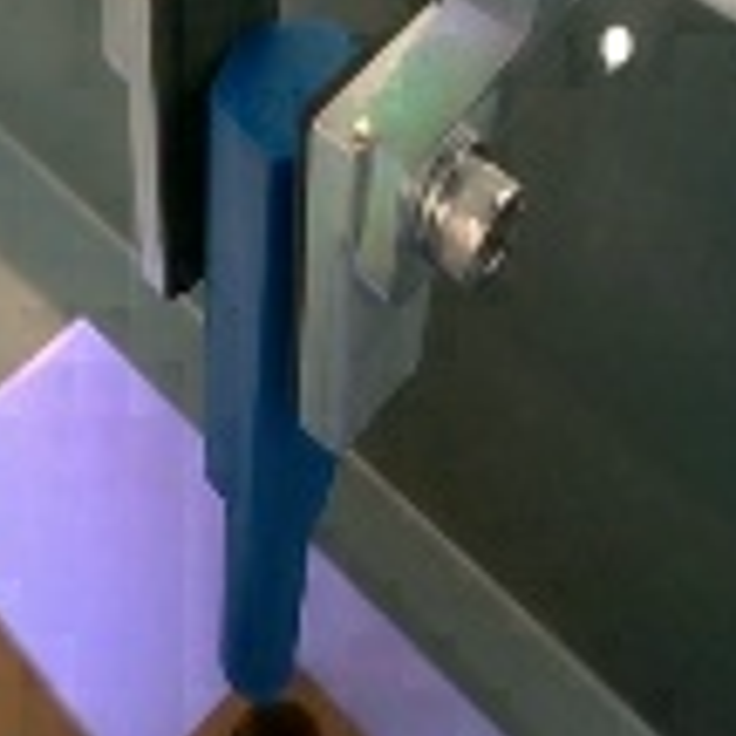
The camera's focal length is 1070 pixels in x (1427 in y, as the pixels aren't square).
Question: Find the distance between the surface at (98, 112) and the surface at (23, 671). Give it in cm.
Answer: 26.4 cm.

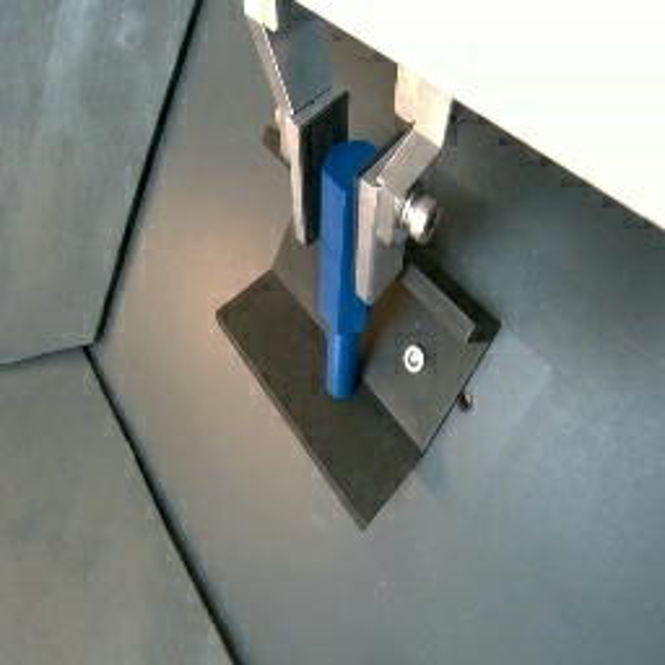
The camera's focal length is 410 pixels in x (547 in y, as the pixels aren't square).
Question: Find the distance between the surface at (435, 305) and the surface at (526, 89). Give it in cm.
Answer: 8.9 cm.

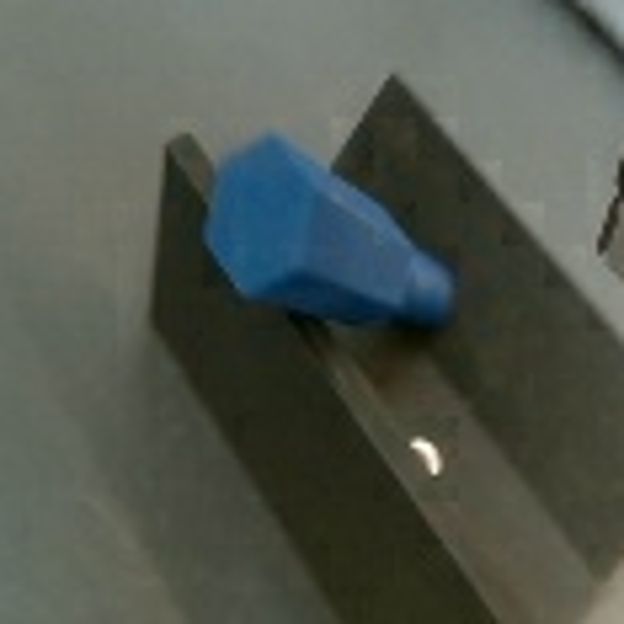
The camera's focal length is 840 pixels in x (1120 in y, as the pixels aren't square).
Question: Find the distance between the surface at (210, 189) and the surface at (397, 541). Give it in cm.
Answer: 7.2 cm.

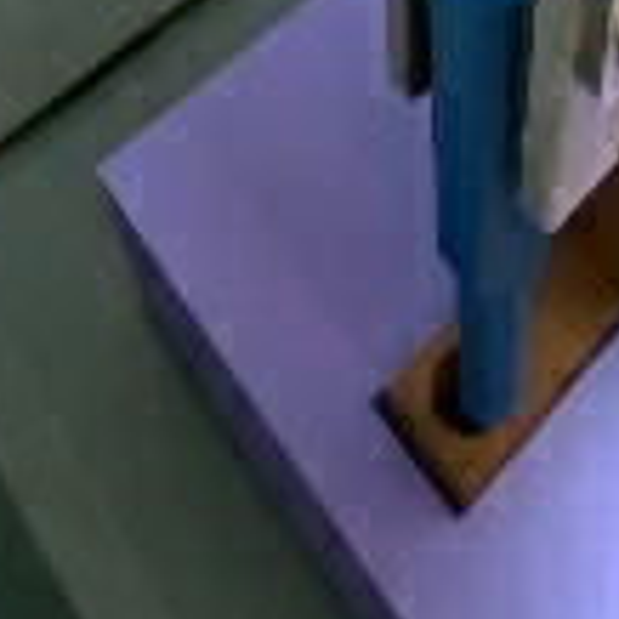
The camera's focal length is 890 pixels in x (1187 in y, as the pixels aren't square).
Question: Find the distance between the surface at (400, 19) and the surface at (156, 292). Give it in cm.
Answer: 16.3 cm.

